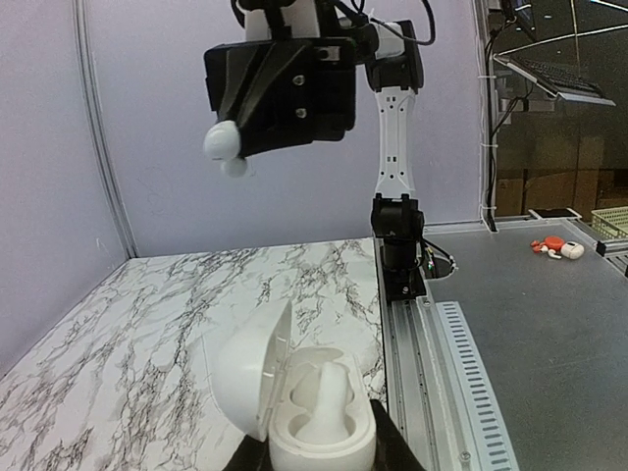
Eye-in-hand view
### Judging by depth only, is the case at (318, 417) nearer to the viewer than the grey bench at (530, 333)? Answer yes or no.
yes

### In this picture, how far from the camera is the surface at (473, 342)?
about 40.7 cm

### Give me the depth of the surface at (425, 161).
about 72.9 cm

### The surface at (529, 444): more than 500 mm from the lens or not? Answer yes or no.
no

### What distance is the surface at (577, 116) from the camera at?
about 197.7 cm

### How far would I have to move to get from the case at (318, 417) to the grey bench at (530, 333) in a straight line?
about 45.8 cm

